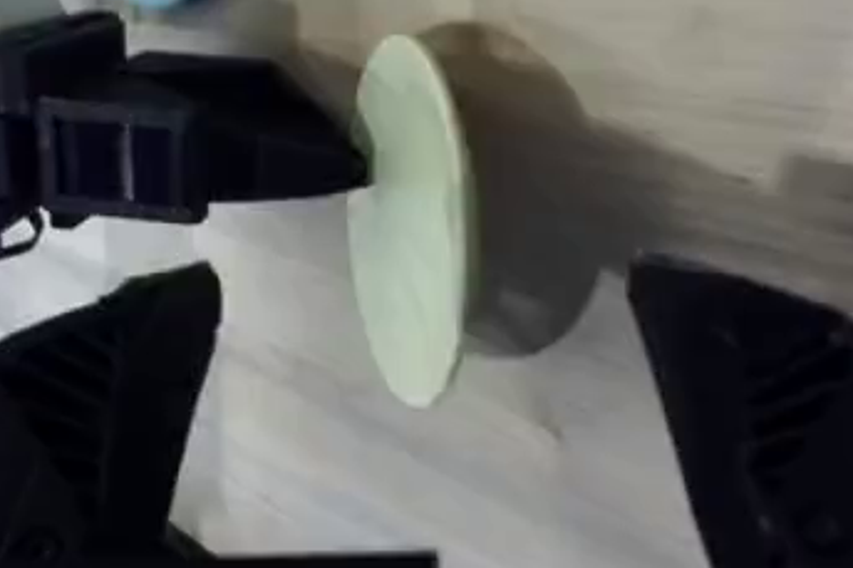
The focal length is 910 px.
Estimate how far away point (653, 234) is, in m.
0.25
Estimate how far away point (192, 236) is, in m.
0.43
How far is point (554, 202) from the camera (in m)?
0.28
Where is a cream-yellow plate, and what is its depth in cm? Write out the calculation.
Pixel: (410, 214)
Edges: (410, 38), (410, 403)
Span in the image = 403 - 38 = 365 px
True span: about 11.0 cm
Distance from the camera = focal length * true span / span in the image = 910 * 11.0 / 365 = 27.4 cm
